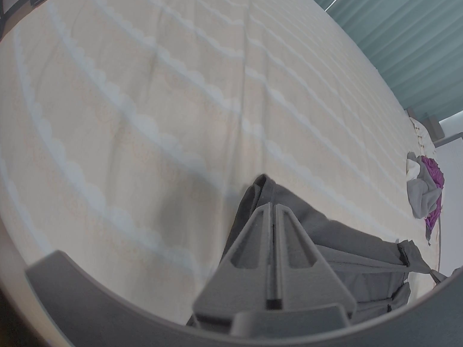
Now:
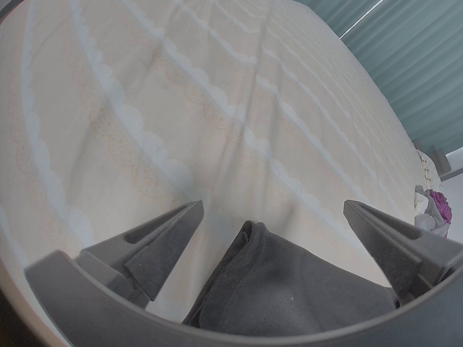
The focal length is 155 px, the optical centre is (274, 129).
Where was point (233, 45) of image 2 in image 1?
[221, 41]
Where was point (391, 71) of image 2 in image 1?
[381, 40]
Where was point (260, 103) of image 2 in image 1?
[251, 93]
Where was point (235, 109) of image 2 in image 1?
[230, 102]
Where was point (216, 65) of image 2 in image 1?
[208, 64]
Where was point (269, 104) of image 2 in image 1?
[259, 93]
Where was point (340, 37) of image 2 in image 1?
[326, 9]
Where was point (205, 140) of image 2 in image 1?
[210, 132]
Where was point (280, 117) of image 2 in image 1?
[270, 102]
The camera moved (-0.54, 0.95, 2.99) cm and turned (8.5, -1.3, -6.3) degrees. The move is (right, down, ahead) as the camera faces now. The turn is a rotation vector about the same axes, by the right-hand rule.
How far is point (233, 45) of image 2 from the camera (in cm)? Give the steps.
In image 1: (221, 41)
Lens distortion: too large to triangulate
Depth by eye ≈ 20.5 cm
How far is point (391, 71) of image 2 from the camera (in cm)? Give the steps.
In image 1: (381, 40)
Lens distortion: too large to triangulate
Depth by eye ≈ 112.4 cm
